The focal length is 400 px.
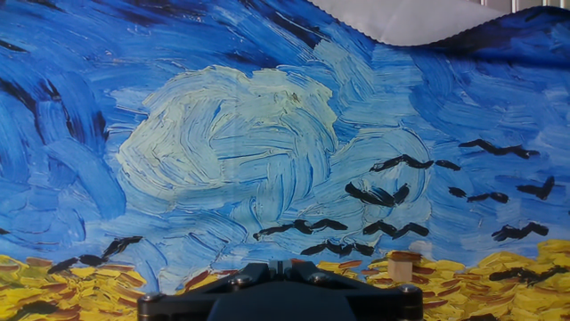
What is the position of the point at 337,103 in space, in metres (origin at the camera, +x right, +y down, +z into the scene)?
(0.054, -0.058, 0.438)

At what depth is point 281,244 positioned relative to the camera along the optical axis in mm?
425

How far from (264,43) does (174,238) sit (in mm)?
225

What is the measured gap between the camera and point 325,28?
1.439 ft

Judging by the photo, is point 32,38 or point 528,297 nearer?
point 32,38

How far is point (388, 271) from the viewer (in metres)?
0.44

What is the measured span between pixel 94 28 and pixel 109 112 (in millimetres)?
86

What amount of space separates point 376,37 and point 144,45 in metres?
0.25

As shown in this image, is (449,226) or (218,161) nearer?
(218,161)

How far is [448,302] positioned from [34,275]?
43.0cm

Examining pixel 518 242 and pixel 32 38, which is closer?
pixel 32 38

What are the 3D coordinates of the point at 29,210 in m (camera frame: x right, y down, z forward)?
(-0.252, 0.053, 0.394)

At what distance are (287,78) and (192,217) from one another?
0.18 meters

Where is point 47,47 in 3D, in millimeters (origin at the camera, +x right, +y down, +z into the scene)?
(-238, -108, 401)

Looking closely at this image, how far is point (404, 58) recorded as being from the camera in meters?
0.45

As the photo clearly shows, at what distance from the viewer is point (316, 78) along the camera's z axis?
0.44 meters

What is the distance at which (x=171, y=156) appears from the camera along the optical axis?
1.356ft

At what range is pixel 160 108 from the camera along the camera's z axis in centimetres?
41.4

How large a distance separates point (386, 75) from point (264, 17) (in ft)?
0.49

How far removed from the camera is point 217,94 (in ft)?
1.38

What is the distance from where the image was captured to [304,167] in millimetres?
431
